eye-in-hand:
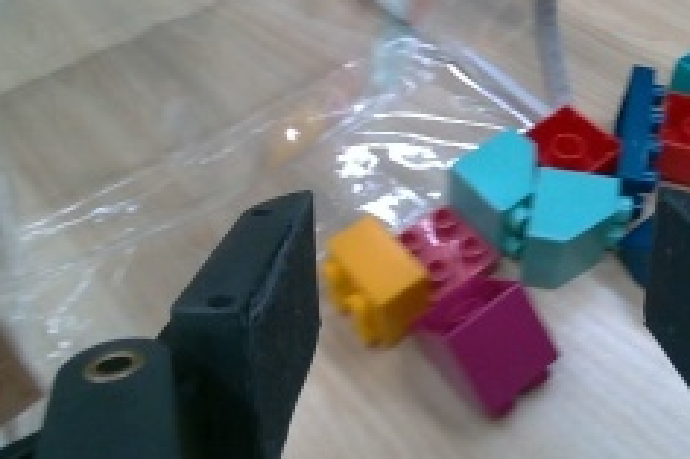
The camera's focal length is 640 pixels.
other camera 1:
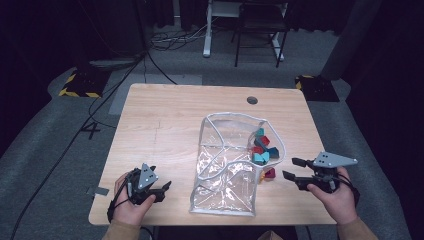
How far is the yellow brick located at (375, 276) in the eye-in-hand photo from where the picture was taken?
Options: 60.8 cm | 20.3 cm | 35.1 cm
20.3 cm
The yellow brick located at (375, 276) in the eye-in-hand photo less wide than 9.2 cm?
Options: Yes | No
Yes
